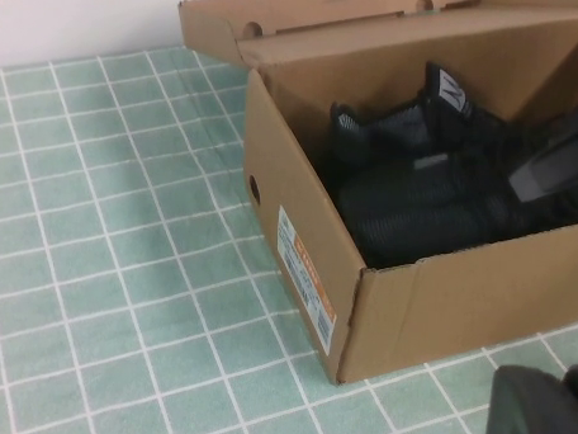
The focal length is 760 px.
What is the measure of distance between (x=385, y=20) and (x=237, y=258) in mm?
295

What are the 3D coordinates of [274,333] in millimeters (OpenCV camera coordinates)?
(-10, 84, 549)

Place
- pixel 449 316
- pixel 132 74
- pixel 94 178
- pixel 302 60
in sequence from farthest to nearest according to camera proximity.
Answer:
1. pixel 132 74
2. pixel 94 178
3. pixel 302 60
4. pixel 449 316

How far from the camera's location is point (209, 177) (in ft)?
2.151

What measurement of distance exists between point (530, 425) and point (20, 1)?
709 mm

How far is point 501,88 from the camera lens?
671mm

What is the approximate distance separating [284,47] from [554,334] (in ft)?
0.987

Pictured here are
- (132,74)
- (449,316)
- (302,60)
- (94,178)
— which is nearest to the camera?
(449,316)

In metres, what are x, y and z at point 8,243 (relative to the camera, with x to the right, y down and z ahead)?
(-0.218, 0.020, 0.590)

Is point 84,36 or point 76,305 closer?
point 76,305

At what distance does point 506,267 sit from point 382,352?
0.318 feet

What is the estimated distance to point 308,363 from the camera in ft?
1.749

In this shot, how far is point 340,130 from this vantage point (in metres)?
0.562

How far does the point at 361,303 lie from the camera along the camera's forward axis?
0.458m

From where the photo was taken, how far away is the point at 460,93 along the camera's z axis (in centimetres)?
59.3

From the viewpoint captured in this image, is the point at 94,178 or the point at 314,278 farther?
the point at 94,178

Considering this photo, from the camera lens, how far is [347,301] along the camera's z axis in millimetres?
464

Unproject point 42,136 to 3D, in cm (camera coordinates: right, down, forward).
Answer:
(-21.8, -7.1, 67.7)

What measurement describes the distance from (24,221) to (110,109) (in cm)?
15.1

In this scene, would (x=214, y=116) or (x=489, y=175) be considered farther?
(x=214, y=116)

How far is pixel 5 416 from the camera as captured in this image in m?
0.488

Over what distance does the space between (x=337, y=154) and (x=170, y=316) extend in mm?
172

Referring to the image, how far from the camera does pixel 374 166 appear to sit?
22.60 inches
